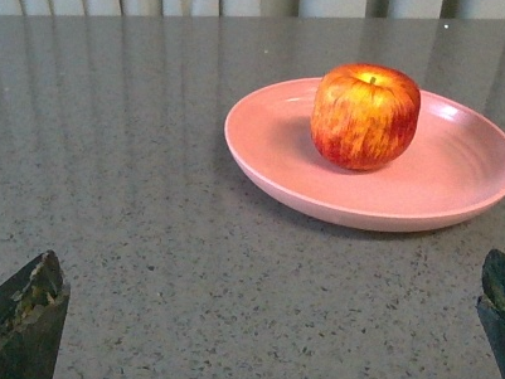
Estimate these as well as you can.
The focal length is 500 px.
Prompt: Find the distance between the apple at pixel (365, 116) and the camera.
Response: Approx. 30.7cm.

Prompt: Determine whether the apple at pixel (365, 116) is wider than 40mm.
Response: Yes.

